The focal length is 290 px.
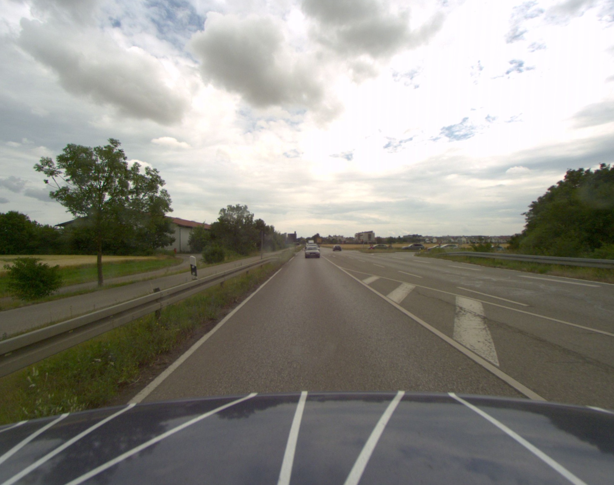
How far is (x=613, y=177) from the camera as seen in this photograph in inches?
1093

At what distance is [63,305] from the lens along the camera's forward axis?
9.08 metres

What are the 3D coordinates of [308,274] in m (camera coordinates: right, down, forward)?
(0.09, 1.80, 15.92)

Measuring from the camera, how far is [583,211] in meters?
17.5

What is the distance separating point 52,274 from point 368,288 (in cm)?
1182

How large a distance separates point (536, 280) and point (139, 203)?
16990 millimetres

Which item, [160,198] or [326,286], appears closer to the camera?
[326,286]

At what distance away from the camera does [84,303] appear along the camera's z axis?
942cm

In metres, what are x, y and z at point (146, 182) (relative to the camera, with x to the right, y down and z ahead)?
(-7.71, -2.84, 13.69)

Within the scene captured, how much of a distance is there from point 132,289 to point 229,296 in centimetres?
701

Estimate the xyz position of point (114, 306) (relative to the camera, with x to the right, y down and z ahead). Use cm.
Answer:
(-601, 199, 884)

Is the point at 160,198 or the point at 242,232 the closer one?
the point at 160,198

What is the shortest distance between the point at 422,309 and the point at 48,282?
12.9 m

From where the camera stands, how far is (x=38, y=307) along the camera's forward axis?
8.89 meters

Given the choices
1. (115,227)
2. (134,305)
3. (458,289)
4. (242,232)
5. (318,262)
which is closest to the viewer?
(134,305)

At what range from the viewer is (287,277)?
14826mm

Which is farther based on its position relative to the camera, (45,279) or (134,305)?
(45,279)

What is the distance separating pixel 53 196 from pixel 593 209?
29.7 meters

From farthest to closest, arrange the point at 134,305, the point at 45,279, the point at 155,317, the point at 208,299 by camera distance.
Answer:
the point at 45,279 → the point at 134,305 → the point at 208,299 → the point at 155,317

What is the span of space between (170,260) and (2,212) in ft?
120

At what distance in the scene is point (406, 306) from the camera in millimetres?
7352

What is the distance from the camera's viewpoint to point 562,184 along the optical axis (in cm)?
3127

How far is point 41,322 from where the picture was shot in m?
7.03
